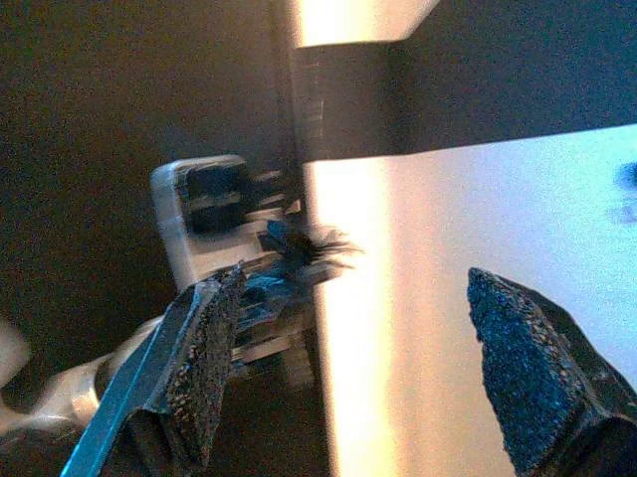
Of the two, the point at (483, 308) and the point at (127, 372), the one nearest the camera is the point at (127, 372).
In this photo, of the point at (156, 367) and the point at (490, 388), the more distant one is the point at (490, 388).
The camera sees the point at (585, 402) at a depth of 6.9 centimetres.
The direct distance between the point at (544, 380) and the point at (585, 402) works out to 0.8 centimetres.
